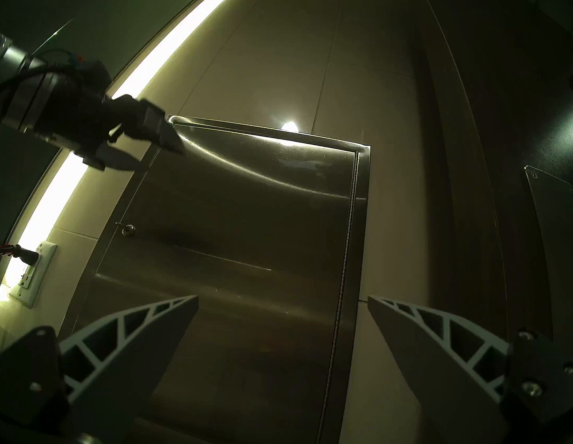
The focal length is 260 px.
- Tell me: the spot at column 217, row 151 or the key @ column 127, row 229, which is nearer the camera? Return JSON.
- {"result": "key @ column 127, row 229"}
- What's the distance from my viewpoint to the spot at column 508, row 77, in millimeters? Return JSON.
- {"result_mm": 254}
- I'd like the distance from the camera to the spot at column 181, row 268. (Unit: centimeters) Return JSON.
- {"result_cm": 38}
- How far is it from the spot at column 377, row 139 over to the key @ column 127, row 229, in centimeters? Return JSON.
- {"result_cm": 50}
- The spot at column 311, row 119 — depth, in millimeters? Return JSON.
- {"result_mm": 541}
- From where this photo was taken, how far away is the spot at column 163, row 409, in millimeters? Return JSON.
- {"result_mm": 294}
